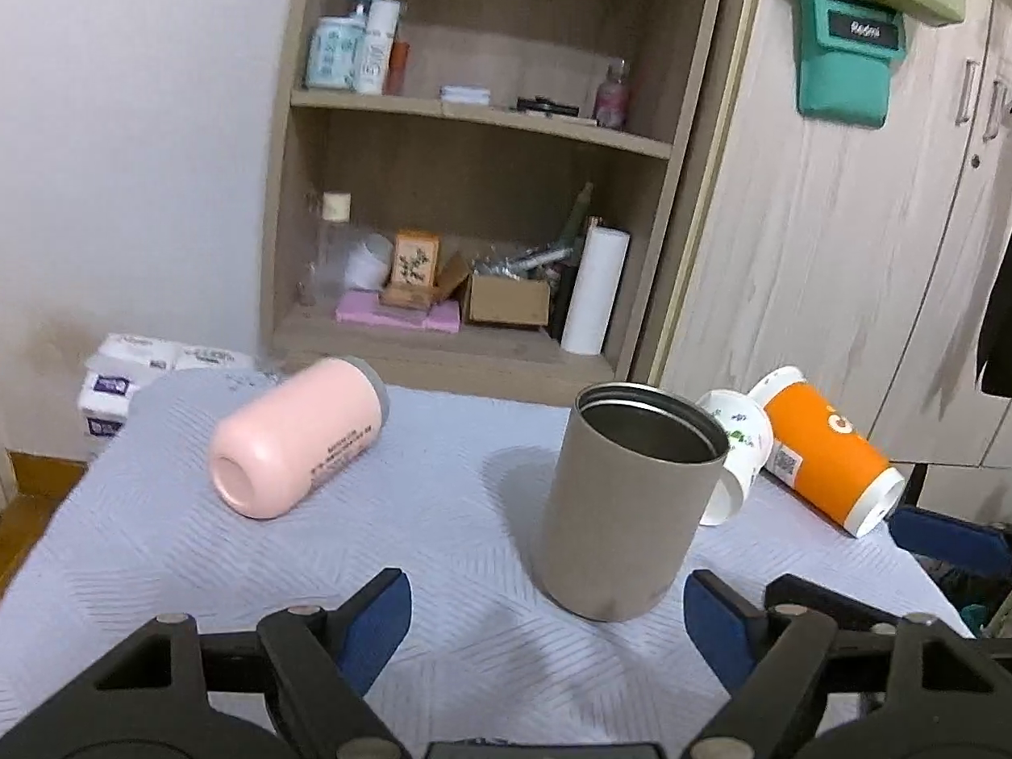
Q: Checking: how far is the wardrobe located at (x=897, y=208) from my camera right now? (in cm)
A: 66.0 centimeters
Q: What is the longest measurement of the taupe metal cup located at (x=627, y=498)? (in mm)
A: 120 millimeters
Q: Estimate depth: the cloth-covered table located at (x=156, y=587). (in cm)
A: 24.2 centimeters
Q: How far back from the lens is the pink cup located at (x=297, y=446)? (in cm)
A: 29.5 centimeters
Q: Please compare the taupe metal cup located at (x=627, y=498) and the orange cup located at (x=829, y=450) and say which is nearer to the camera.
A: the taupe metal cup
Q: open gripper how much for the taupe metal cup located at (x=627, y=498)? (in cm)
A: 7.1 centimeters
